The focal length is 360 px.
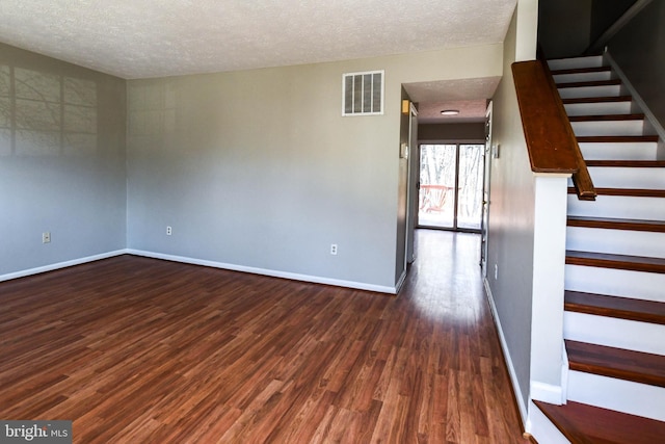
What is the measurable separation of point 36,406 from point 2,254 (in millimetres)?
2913

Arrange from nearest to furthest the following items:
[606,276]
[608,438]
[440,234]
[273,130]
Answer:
[608,438] → [606,276] → [273,130] → [440,234]

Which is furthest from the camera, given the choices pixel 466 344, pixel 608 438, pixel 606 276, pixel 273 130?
pixel 273 130

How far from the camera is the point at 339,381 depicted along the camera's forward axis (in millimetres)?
2205

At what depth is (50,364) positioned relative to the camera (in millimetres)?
2303

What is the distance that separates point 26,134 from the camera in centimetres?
400

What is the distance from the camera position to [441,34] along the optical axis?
318 cm

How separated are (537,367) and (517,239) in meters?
0.77

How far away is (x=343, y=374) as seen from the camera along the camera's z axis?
228cm

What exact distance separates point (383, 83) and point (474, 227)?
18.3 feet

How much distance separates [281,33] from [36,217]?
11.4ft

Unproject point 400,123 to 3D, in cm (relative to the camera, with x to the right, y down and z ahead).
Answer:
(70, -102, 377)

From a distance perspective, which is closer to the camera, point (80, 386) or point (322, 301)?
point (80, 386)

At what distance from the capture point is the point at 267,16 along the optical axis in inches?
113

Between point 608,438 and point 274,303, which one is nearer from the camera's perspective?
point 608,438

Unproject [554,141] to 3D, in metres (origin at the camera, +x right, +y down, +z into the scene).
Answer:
(1.04, -0.38, 1.71)

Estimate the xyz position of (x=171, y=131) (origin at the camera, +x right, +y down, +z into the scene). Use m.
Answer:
(-2.16, -1.22, 4.90)

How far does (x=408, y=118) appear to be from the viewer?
14.1 feet

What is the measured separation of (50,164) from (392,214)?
399 centimetres

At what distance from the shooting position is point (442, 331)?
2.96 meters

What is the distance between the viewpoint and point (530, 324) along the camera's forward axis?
1723 millimetres

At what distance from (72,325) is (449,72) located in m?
3.98

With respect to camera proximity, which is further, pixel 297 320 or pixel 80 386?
pixel 297 320
